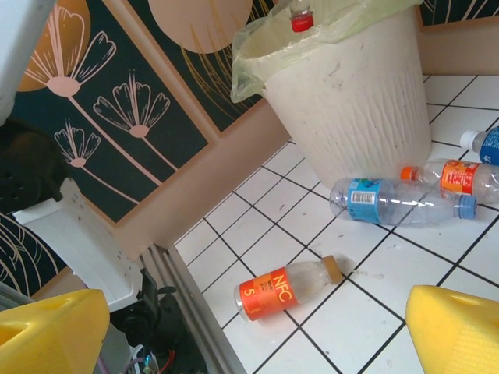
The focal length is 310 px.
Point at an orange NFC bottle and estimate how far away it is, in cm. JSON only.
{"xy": [288, 286], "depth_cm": 43.3}
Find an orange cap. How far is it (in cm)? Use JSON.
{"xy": [408, 173], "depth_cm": 49.7}
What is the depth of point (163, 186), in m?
0.781
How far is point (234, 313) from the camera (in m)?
0.517
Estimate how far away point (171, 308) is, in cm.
55.8
